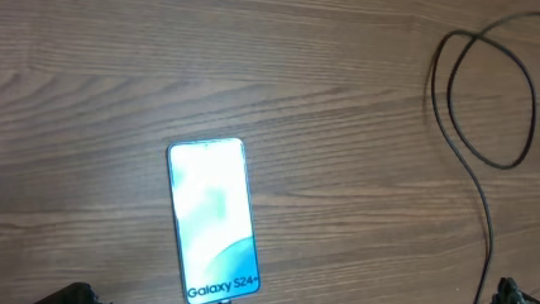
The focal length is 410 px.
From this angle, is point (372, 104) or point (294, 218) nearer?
point (294, 218)

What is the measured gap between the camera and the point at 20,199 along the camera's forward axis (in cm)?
36.6

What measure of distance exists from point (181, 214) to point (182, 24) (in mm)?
193

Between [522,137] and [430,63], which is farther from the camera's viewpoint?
[522,137]

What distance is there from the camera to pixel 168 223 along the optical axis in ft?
1.323

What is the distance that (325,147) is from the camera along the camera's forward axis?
0.471 metres

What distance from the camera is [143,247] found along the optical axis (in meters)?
0.394

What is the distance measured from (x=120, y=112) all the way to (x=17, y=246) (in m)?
0.144

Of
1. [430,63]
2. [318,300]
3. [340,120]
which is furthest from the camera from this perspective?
[430,63]

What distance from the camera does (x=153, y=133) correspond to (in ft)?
1.342

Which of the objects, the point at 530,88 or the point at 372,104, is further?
the point at 530,88

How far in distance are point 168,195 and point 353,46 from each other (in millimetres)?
280

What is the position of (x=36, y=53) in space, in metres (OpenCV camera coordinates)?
(-0.208, -0.088, 0.383)

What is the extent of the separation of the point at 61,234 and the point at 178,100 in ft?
0.533

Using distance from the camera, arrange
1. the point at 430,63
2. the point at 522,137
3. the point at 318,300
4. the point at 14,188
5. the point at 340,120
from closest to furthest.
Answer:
the point at 14,188 → the point at 318,300 → the point at 340,120 → the point at 430,63 → the point at 522,137

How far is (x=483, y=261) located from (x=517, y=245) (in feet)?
0.234

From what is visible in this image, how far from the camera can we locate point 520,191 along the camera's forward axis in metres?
0.571

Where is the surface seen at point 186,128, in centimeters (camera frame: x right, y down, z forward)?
(-8.3, -2.3, 42.0)

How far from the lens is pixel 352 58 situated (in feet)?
1.632

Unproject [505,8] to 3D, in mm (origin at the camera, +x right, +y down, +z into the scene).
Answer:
(358, -219, 603)

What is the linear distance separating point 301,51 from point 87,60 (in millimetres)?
223

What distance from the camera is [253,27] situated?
45.8 centimetres

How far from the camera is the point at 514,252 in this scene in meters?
0.553
